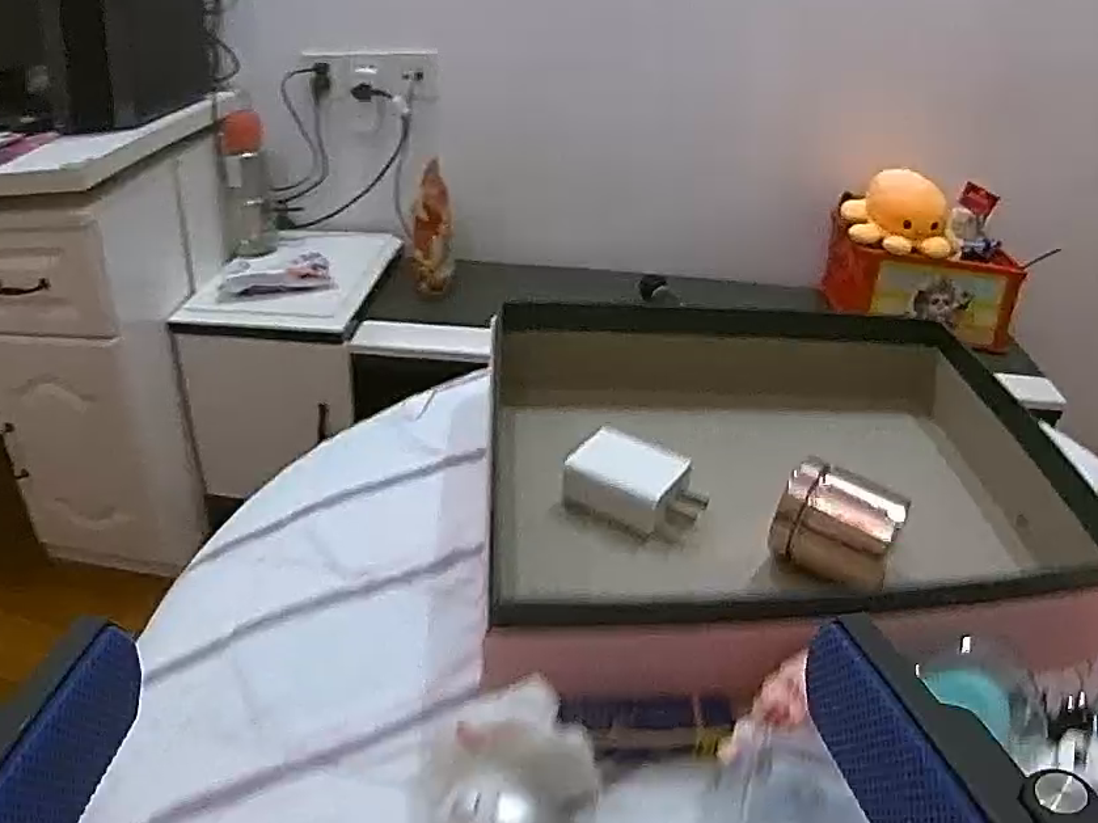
<question>Which edge should a side-to-side scan start from, left or right, if the white charger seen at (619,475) is meant to come after the rose-gold cylinder seen at (837,522)?</question>
<answer>right</answer>
<question>If the two objects switched spots, which would shift right in the camera's view, the rose-gold cylinder seen at (837,522) or the white charger?</question>
<answer>the white charger</answer>
